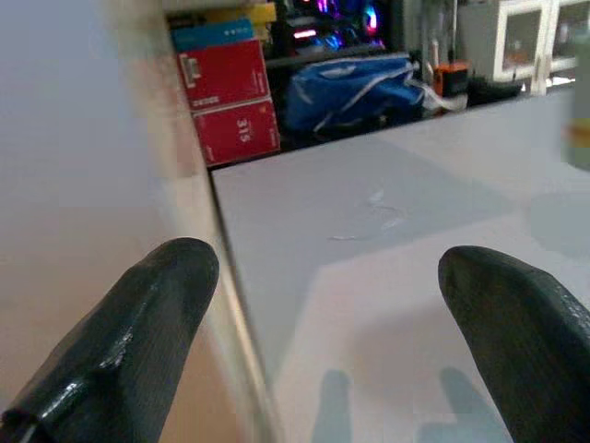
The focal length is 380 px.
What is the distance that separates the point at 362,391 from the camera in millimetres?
234

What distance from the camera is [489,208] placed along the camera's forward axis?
410 millimetres

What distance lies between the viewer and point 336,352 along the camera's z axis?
266mm

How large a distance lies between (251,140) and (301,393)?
1.889ft

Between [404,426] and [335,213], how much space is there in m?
0.274

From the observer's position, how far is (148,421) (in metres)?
0.067

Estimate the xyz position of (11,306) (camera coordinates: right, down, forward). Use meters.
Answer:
(-0.106, 0.032, 0.136)

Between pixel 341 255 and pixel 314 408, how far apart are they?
0.168m

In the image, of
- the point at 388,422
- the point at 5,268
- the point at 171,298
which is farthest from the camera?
the point at 388,422

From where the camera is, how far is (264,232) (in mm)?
441

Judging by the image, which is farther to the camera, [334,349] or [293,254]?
[293,254]

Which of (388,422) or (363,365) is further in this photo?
(363,365)

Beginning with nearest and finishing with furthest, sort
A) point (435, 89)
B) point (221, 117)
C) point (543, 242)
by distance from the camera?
point (543, 242) → point (221, 117) → point (435, 89)

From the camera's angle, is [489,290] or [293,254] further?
[293,254]

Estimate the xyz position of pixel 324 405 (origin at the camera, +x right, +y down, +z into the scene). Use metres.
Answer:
(0.016, 0.115, 0.230)

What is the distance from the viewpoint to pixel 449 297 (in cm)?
10.2

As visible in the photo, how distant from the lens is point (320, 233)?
1.368 feet

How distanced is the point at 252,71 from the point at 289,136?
16.8 cm

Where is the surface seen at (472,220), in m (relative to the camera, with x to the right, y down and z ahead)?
(0.182, 0.000, 0.393)

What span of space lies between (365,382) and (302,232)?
21.1 cm

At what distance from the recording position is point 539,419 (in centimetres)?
6.6

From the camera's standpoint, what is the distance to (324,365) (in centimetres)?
25.6

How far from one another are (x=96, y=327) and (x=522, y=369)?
0.253 feet
